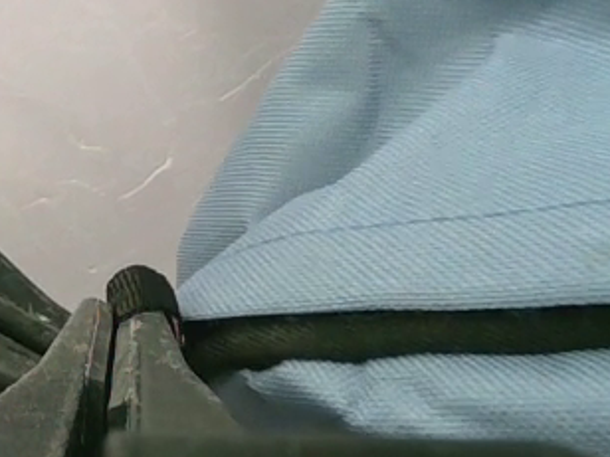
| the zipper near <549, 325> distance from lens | 0.131 m |
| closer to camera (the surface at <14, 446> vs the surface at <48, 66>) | the surface at <14, 446> |
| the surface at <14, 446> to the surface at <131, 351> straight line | 0.034 m |
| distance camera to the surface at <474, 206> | 0.146 m |
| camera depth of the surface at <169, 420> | 0.089 m |
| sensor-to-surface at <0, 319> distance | 0.190 m |
